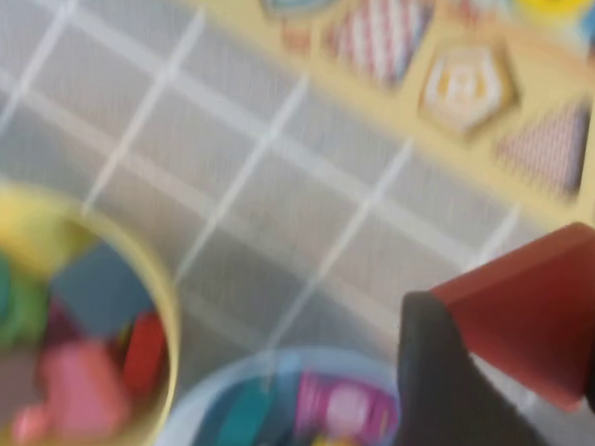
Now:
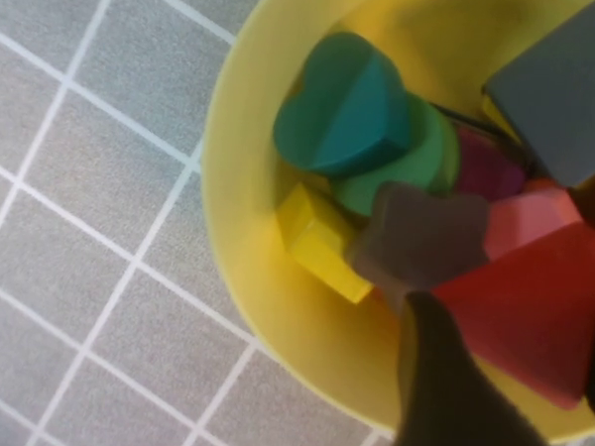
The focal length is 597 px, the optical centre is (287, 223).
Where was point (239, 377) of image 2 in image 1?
out of view
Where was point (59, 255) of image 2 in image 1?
out of view
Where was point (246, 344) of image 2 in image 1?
out of view
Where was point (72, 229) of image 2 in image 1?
out of view
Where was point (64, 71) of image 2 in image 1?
out of view
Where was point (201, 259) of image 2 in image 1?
out of view
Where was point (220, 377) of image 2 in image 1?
out of view
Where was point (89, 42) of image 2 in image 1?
out of view
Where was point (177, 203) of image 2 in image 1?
out of view
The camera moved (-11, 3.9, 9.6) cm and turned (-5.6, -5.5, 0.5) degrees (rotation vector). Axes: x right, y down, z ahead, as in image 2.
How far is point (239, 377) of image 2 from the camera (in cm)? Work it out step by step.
Match in image 1: out of view, so can't triangulate
Depth ≈ 19.8 cm
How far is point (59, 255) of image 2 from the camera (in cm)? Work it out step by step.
Match in image 1: out of view, so can't triangulate
Depth ≈ 20.5 cm
